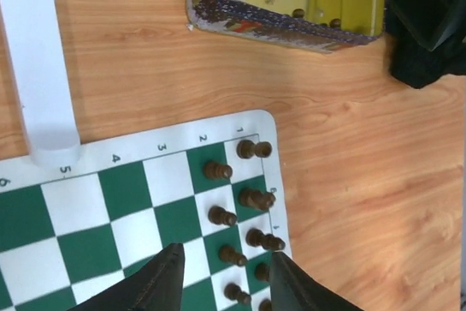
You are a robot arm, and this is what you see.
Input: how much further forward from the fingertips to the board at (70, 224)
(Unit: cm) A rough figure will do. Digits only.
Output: 7
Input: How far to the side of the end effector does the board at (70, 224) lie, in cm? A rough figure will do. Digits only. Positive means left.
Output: 11
